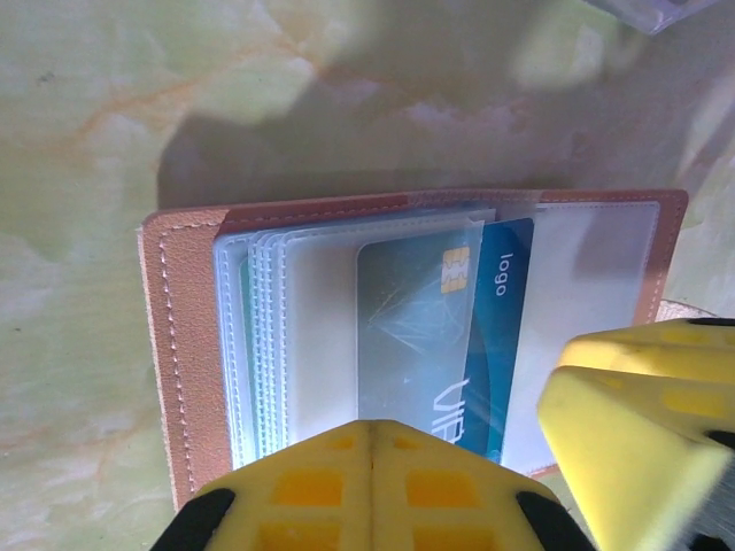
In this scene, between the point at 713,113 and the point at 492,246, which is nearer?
the point at 492,246

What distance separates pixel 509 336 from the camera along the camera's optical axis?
12.7 cm

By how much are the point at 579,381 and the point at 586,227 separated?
0.051 meters

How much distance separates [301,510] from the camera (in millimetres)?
59

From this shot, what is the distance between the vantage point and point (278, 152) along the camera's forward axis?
0.092 metres

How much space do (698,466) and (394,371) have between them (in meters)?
0.059

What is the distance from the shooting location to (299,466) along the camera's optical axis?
0.232ft

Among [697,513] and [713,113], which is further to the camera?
[713,113]

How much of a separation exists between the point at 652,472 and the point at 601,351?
0.042 metres

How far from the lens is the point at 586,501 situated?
0.302 ft

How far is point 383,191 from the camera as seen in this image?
4.26 inches

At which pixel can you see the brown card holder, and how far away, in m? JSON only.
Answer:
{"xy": [184, 344], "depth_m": 0.089}

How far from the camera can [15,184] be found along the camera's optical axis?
0.235ft

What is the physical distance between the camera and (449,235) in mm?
103

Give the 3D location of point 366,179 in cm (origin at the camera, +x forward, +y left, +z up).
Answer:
(10.5, 0.0, 2.2)

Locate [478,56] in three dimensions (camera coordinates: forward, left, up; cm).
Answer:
(11.1, -2.7, 5.4)

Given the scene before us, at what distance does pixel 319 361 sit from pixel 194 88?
58 mm

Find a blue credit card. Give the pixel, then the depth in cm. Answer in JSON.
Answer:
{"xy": [442, 332], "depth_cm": 11.2}

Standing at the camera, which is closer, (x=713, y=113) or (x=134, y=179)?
(x=134, y=179)
